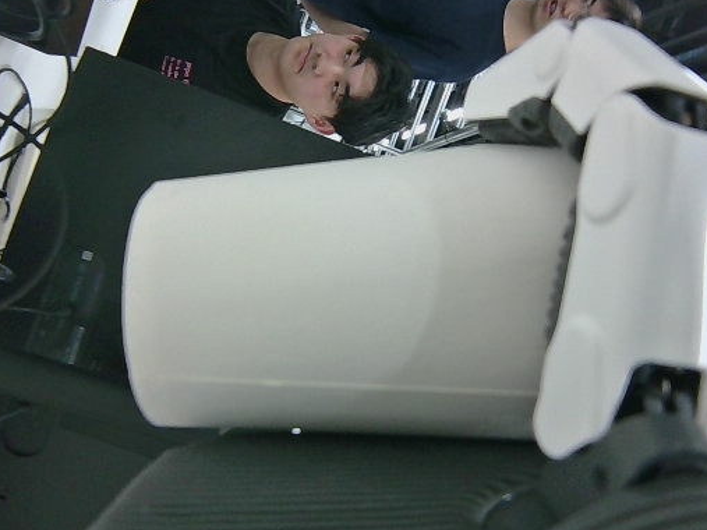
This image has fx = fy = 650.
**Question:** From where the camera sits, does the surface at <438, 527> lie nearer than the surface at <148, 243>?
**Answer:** yes

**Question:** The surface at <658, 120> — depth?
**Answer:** 8.5 cm

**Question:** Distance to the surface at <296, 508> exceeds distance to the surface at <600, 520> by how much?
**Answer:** 2.1 cm

